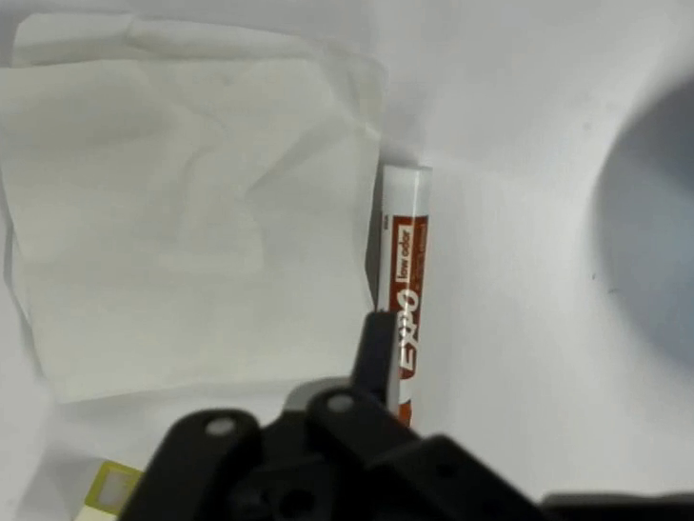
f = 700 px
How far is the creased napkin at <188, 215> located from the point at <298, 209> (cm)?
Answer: about 3.9 centimeters
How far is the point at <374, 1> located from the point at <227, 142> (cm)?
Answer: about 7.2 centimeters
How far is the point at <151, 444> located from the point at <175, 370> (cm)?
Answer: about 3.7 centimeters
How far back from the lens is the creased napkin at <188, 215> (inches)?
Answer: about 10.3 inches
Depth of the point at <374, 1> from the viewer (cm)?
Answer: about 24.6 centimeters
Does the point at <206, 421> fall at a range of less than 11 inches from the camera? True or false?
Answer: true
